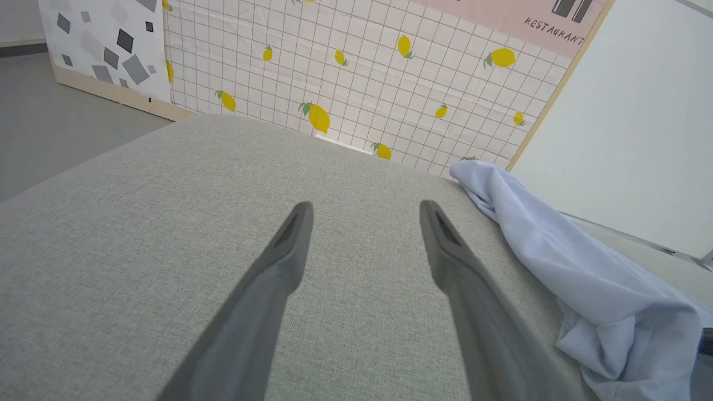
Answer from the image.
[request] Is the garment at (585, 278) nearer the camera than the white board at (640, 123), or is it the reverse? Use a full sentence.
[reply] Between the garment at (585, 278) and the white board at (640, 123), the one closer to the camera is the garment.
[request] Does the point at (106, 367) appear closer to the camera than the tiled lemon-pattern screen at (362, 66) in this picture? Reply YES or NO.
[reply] YES.
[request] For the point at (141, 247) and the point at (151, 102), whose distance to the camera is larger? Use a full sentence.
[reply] Looking at the point at (141, 247) and the point at (151, 102), the one further back is the point at (151, 102).
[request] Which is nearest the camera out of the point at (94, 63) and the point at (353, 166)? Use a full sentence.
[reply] When the point at (94, 63) and the point at (353, 166) are compared by distance to the camera, the closer is the point at (353, 166).
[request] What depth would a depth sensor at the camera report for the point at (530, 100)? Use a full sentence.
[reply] The estimated depth of the point at (530, 100) from the camera is 81.7 centimeters.
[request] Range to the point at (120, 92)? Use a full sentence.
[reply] The point at (120, 92) sits 106.3 centimeters from the camera.
